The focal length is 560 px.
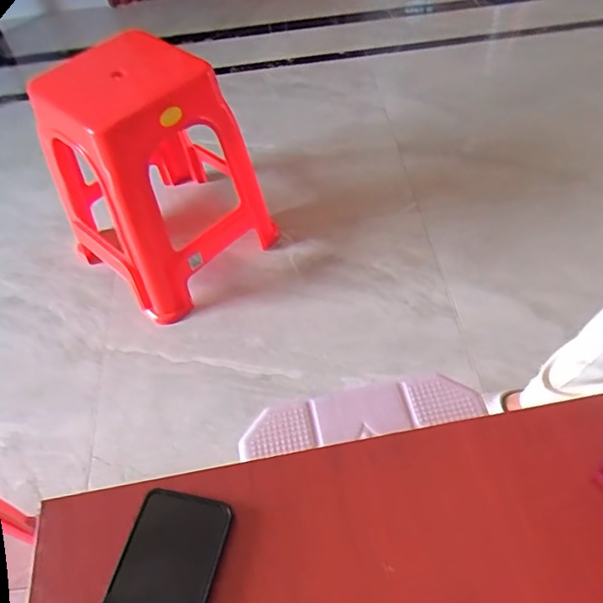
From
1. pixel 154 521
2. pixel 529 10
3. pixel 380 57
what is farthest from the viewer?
pixel 529 10

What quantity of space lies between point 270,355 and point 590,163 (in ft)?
3.303

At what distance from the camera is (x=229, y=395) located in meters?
1.167

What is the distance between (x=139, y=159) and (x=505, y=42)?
1.630 metres

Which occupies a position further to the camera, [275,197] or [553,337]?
[275,197]

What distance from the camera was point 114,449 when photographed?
1119 millimetres

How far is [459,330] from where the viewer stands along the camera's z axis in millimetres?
1235

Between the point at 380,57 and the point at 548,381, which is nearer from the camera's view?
the point at 548,381

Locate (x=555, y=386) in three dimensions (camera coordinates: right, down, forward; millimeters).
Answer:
(432, 145, 958)

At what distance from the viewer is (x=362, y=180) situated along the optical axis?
5.073ft

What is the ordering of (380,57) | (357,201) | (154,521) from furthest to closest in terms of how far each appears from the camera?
1. (380,57)
2. (357,201)
3. (154,521)

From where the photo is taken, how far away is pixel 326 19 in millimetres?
2094

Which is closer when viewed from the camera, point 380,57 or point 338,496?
point 338,496

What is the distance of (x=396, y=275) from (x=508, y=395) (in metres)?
0.395

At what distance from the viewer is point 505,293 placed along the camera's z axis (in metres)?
1.274

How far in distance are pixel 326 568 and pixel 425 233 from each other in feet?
3.476

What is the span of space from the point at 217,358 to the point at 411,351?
420 mm

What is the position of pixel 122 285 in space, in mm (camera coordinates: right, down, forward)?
(-429, -37, 1349)

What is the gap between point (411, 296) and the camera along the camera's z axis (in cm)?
128.2

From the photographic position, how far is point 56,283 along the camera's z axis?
4.476ft

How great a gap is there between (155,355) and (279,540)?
2.703ft

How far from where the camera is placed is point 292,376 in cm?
119.4

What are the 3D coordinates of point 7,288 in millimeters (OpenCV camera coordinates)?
(-716, -32, 1370)
